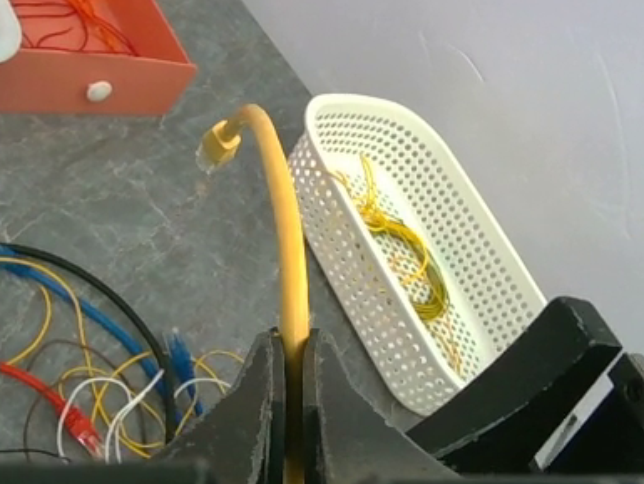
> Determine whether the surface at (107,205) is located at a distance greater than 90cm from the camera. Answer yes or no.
no
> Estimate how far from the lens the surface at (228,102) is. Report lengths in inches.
about 28.1in
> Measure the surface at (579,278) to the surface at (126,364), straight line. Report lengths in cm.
about 53.1cm
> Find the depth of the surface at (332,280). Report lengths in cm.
about 63.8cm
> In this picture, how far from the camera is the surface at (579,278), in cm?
about 75.7cm
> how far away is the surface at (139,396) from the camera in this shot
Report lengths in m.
about 0.441m
